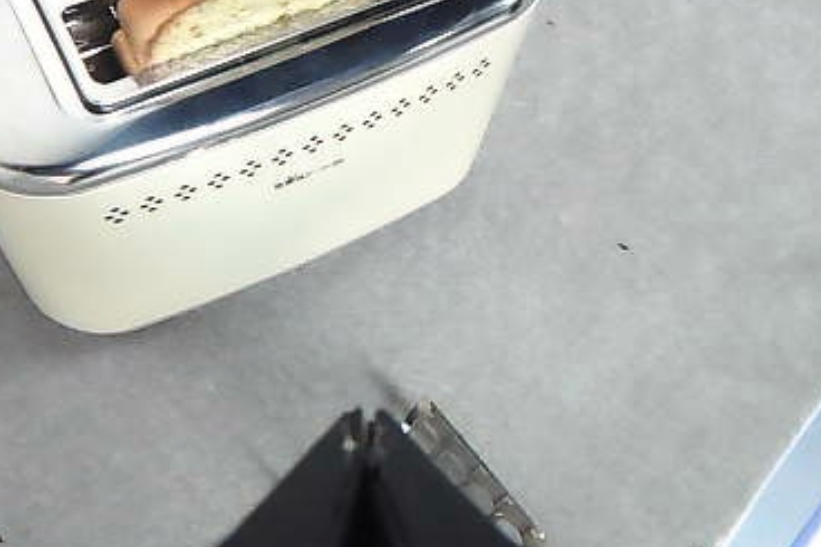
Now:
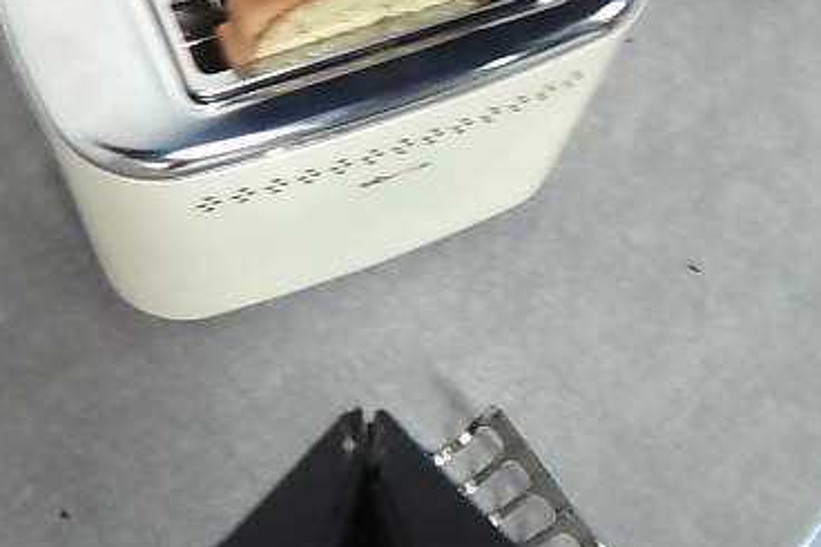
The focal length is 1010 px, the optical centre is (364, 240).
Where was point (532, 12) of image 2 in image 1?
[434, 1]
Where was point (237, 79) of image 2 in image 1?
[135, 86]
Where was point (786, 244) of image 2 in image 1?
[714, 217]
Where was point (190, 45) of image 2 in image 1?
[86, 55]
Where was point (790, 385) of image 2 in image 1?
[725, 356]
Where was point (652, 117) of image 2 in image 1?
[577, 98]
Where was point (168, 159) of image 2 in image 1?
[69, 172]
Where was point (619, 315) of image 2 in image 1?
[552, 299]
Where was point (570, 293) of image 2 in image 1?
[502, 280]
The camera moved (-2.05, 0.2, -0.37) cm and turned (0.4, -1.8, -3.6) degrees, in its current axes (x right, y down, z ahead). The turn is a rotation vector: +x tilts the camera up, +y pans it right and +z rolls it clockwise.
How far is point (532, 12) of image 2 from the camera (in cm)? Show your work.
Same point in image 1: (434, 1)
Lens distortion: small
With the camera's turn undone = (434, 1) rotated by (-0.4, 1.8, 3.6) degrees = (480, 14)
Shift in x = 480 - 532 = -52 px
Pixels from centre = 480 - 364 = 116 px
Depth = (focal length * move right - pixels from centre * move ahead) / shift = (1010 * (-2.05) - 116 * (-0.37)) / (-52) = (-2070.5 - (-42.92)) / (-52) = -2027.58 / (-52) = 39.0 cm
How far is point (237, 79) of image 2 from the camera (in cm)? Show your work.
Same point in image 1: (135, 86)
Lens distortion: small
With the camera's turn undone = (135, 86) rotated by (-0.4, 1.8, 3.6) degrees = (178, 81)
Shift in x = 178 - 237 = -59 px
Pixels from centre = 178 - 364 = -186 px
Depth = (focal length * move right - pixels from centre * move ahead) / shift = (1010 * (-2.05) - (-186) * (-0.37)) / (-59) = (-2070.5 - 68.82) / (-59) = -2139.32 / (-59) = 36.3 cm
